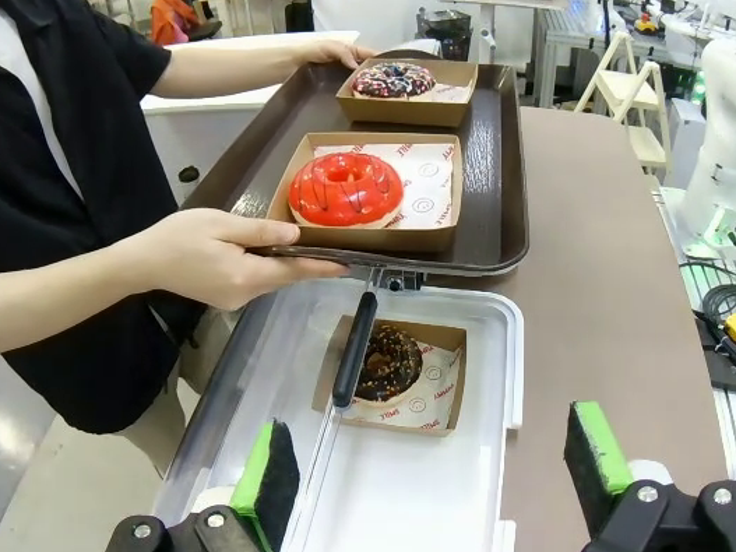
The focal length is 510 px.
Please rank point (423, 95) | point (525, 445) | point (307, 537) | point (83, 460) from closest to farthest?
point (307, 537), point (525, 445), point (423, 95), point (83, 460)

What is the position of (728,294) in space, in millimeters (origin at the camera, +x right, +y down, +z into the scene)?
(663, 35, 769)

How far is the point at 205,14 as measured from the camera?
11.907ft

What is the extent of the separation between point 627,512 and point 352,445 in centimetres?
43.1

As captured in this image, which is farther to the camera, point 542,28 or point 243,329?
point 542,28

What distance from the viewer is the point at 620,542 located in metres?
0.076

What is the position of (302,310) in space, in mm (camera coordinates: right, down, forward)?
(-80, 42, 612)

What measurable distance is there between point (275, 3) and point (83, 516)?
11.725ft

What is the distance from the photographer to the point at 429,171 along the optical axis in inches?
17.40

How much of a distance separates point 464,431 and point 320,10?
285.7 centimetres

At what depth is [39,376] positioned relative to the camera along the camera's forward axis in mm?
524

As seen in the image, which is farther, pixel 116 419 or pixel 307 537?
pixel 116 419

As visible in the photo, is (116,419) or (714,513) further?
(116,419)

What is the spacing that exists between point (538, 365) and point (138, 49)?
62.3cm

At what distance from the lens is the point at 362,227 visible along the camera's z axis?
1.258 feet

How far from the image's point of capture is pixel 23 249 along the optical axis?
406mm

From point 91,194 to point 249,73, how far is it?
27.9 centimetres

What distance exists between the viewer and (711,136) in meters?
0.781

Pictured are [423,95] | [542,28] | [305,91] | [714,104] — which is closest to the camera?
[423,95]

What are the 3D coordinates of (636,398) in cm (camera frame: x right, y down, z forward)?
(29.9, 13.9, 50.1)

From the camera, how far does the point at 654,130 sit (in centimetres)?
198.9

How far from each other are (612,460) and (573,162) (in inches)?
33.31

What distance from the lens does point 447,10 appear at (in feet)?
8.521
